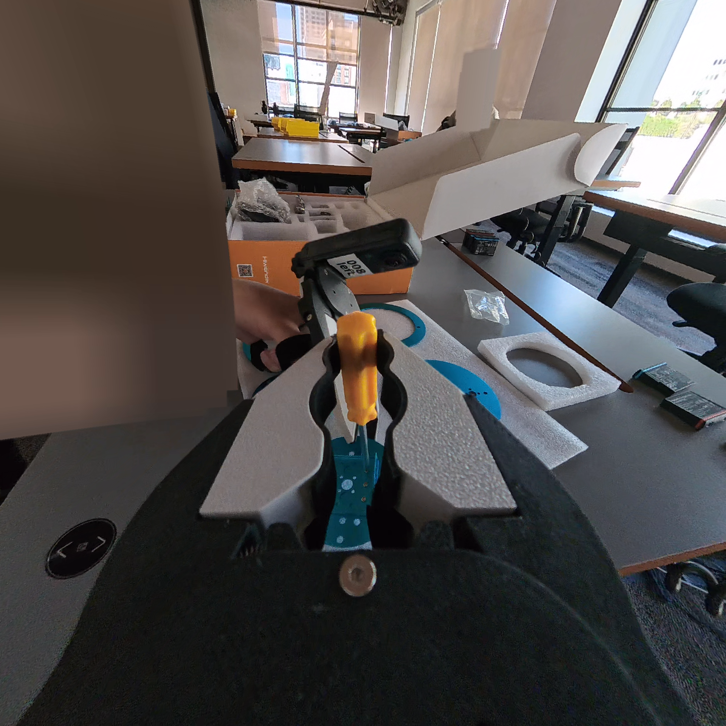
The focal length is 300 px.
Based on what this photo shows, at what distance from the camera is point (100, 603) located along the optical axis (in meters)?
0.050

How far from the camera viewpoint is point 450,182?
424 millimetres

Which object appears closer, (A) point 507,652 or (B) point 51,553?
(A) point 507,652

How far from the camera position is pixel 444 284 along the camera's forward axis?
0.563m

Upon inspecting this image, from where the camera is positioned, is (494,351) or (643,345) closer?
(494,351)

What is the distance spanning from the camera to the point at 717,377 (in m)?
0.401

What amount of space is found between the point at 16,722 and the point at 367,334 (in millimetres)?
236

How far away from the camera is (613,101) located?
128.39 inches

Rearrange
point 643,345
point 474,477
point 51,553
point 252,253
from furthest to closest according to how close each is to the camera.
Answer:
point 643,345 > point 252,253 > point 51,553 > point 474,477

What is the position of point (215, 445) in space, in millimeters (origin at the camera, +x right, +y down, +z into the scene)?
(-38, 21, 79)

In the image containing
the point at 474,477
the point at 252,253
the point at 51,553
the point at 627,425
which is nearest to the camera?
the point at 474,477

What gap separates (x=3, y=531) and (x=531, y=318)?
23.78 inches

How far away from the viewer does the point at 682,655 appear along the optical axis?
72.2cm

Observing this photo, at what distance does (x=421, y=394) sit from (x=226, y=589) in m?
0.067

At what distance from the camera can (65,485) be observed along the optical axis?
8.75 inches

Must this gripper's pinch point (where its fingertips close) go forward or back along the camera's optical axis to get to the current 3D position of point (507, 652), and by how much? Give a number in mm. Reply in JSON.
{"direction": "back", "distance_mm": 111}

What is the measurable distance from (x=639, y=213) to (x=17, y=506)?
163.3 centimetres

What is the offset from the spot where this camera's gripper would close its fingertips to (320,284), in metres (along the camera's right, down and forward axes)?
(-0.034, -0.052, 0.102)

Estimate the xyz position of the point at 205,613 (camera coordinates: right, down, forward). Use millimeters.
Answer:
(-24, 38, 46)

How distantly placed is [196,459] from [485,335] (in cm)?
42.5

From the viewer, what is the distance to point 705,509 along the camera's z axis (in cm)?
25.0

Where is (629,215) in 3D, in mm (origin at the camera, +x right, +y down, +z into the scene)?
(1028, -569, 1173)

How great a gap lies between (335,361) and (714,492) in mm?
362

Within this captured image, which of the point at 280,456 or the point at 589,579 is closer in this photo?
the point at 589,579

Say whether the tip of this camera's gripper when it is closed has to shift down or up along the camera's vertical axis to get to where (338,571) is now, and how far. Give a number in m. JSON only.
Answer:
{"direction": "down", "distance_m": 0.048}

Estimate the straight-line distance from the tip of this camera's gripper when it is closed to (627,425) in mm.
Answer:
335

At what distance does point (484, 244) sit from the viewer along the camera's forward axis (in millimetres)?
697
